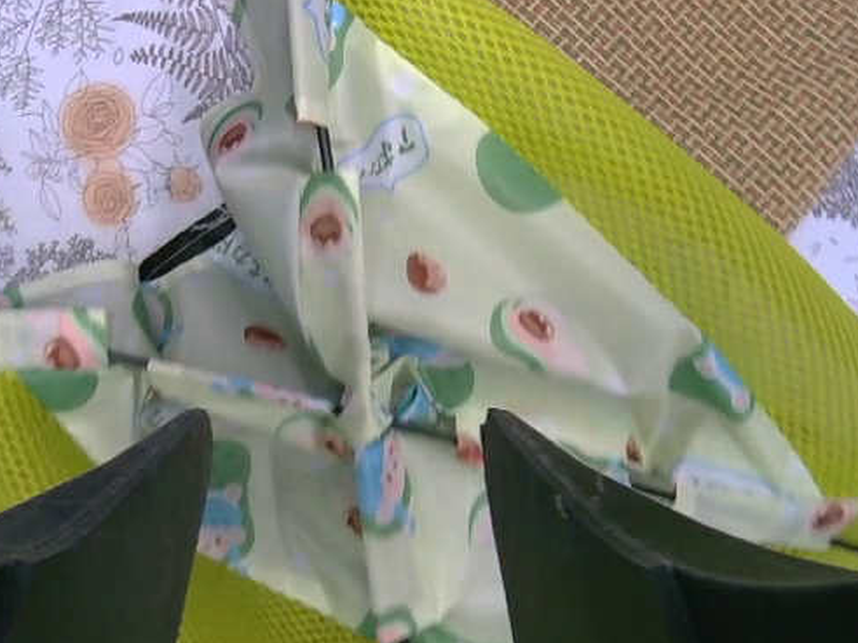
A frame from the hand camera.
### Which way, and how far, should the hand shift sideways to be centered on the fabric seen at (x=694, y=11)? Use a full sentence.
The TCP must translate sideways to align with the fabric seen at (x=694, y=11), by 16.9 centimeters to the right.

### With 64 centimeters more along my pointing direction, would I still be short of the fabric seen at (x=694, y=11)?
No.

